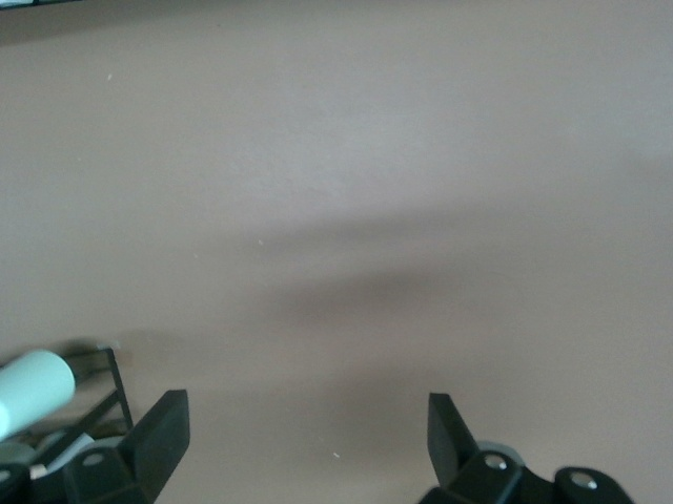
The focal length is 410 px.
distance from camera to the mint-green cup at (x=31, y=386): 44.4 centimetres
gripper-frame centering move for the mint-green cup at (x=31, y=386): 32.6 centimetres left, 11.9 centimetres down
